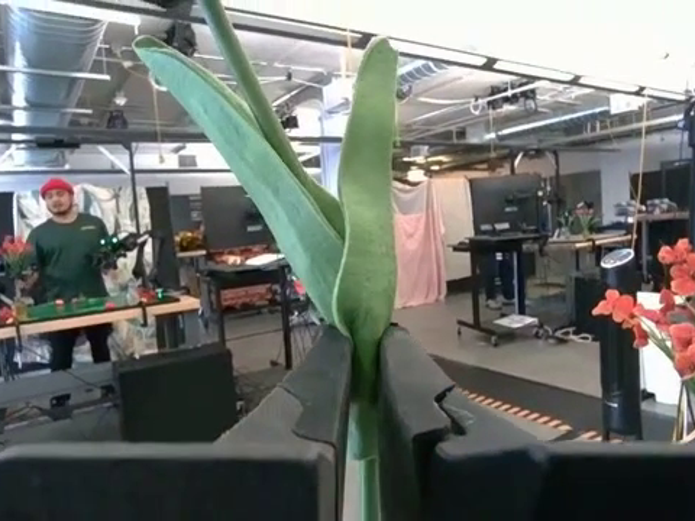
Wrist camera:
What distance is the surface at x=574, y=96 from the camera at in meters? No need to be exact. 5.2 metres
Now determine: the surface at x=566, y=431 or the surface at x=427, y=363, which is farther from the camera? The surface at x=566, y=431
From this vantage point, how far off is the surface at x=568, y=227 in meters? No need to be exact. 5.1 metres
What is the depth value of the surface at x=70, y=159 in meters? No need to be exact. 4.2 metres
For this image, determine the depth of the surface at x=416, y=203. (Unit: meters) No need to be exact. 5.5 metres
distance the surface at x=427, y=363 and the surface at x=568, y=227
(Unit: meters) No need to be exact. 5.5 metres
